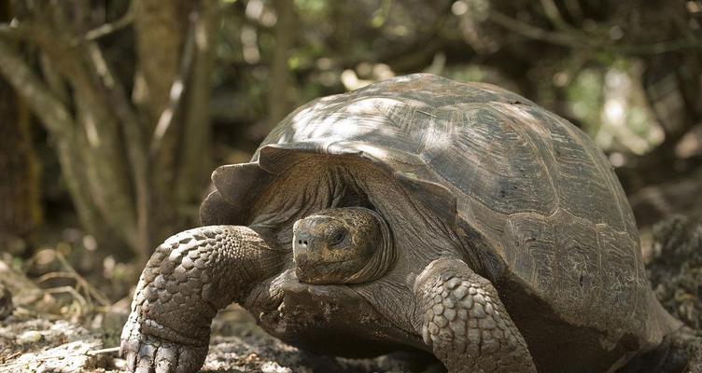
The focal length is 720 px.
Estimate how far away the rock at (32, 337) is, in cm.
317.0
